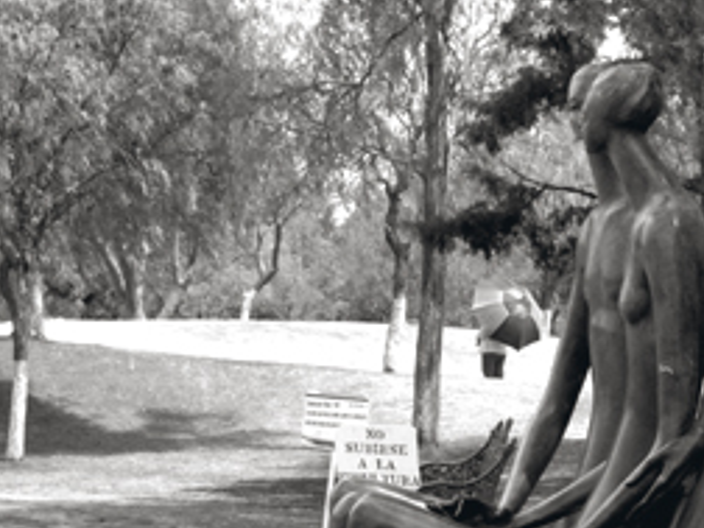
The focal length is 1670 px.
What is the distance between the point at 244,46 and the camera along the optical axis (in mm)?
25610

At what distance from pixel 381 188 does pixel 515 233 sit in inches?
674

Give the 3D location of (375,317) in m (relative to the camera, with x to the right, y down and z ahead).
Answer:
(0.97, 2.19, 68.49)

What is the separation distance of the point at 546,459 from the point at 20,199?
1729cm

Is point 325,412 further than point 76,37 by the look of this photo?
No

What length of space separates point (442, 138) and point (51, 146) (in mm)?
5384

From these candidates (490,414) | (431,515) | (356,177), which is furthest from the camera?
(356,177)

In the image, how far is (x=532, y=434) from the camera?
452cm

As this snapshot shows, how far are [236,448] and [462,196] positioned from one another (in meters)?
17.7

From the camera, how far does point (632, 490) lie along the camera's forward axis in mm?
3801

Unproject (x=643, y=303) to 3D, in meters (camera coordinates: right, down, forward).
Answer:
(0.71, 0.10, 4.09)

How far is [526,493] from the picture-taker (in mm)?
4476

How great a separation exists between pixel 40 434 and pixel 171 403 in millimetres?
3010

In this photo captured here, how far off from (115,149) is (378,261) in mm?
43471

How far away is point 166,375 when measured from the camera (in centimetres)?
2919

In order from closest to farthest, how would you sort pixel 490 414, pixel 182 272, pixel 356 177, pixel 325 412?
pixel 325 412, pixel 490 414, pixel 356 177, pixel 182 272

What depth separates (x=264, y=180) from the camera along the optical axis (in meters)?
27.0

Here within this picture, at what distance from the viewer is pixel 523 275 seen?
185ft

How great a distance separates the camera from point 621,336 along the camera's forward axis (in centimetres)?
422

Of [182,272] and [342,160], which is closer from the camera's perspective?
[342,160]

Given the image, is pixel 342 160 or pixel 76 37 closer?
pixel 76 37

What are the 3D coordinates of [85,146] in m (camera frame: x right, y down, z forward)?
(-3.35, -1.47, 21.03)

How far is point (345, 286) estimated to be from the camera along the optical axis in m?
68.9
